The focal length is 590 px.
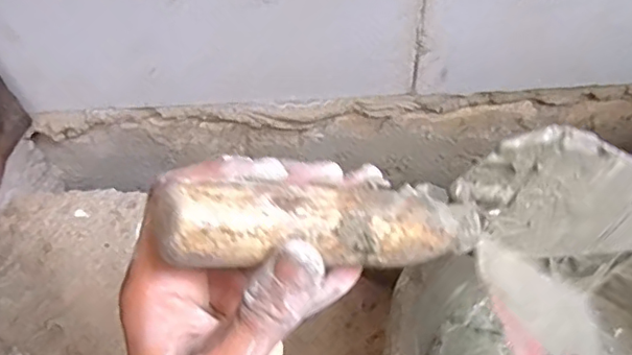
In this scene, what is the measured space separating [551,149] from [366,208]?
0.364 feet

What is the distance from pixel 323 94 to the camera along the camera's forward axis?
70.6cm

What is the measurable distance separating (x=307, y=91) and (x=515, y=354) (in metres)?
0.460

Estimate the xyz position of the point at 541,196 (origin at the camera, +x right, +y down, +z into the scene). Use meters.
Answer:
(0.118, 0.010, 0.311)

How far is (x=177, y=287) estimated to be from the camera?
0.231 metres

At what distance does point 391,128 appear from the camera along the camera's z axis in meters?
0.752

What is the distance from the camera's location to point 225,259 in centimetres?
21.3

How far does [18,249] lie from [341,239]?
0.525m

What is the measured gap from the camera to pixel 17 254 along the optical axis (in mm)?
632

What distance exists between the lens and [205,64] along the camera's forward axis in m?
0.673

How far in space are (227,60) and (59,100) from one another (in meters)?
0.222

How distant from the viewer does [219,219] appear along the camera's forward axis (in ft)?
0.684

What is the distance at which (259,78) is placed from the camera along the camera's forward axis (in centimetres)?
68.8

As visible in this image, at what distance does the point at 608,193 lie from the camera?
320 mm

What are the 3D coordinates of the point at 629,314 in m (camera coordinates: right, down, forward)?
(0.251, 0.110, 0.474)

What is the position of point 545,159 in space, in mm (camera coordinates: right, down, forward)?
(113, -9, 293)

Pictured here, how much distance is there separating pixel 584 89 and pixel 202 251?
2.052 feet
